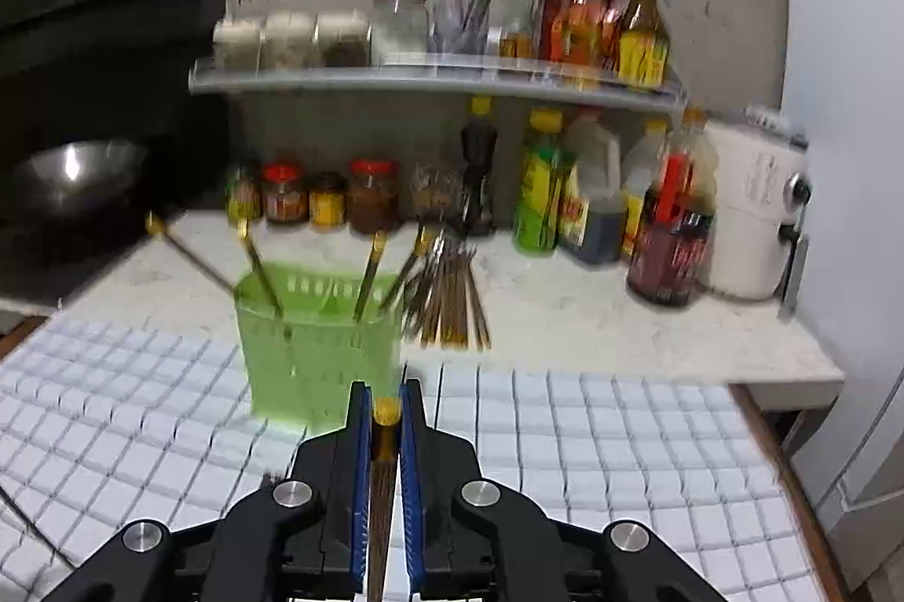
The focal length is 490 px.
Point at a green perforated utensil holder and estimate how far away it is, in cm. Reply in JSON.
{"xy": [304, 359], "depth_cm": 40.7}
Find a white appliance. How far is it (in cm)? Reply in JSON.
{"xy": [762, 184], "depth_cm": 55.7}
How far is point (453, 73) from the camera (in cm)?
67.1
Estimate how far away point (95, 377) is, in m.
0.484
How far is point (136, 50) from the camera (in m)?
0.791
